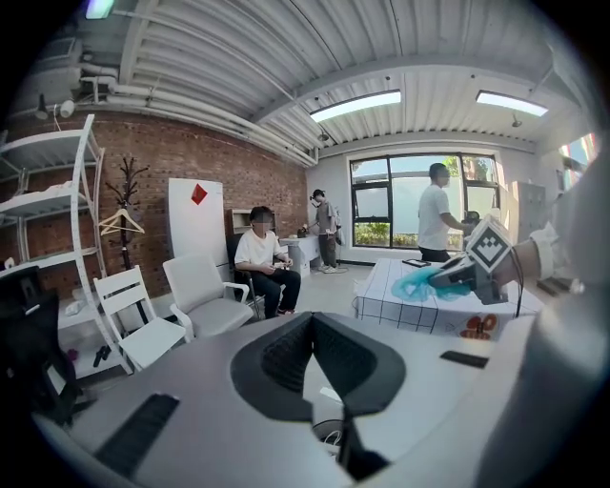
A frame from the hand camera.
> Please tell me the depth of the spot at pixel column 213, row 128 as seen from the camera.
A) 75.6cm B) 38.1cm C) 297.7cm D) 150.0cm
D
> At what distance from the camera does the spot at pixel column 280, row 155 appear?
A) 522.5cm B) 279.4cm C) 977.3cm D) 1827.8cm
B
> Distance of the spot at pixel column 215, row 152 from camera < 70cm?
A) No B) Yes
A
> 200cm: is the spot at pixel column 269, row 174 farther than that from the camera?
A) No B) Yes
B
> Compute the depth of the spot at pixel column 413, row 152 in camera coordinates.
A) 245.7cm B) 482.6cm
A
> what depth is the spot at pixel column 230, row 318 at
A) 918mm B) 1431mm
A
